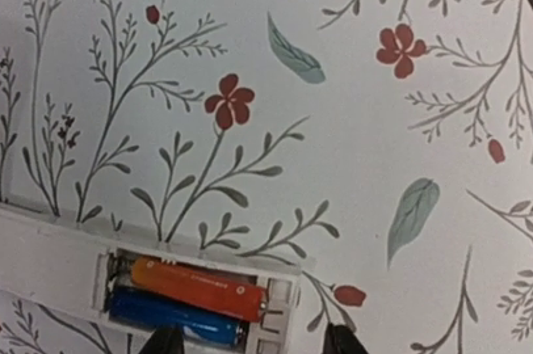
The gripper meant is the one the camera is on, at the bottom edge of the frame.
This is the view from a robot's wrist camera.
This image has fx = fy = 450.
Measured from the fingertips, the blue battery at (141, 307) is 48 millimeters away.
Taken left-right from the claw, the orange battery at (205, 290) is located 14 millimeters to the left.
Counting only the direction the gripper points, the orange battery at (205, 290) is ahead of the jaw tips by 29 millimeters.
